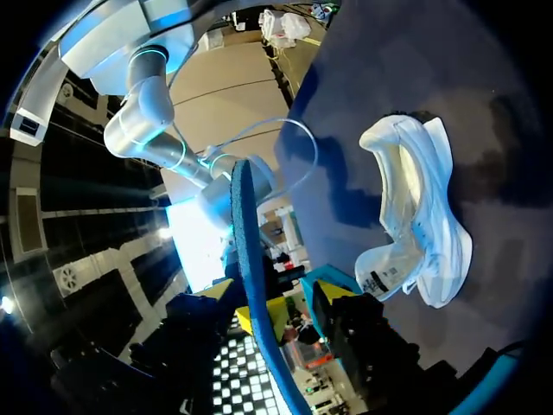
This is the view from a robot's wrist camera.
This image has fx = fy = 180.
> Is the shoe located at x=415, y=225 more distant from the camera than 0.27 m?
No.
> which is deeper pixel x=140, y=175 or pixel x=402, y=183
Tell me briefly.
I think pixel x=140, y=175.
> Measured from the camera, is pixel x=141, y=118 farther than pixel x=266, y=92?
No.
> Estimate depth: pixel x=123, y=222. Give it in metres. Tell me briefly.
Its depth is about 4.03 m.
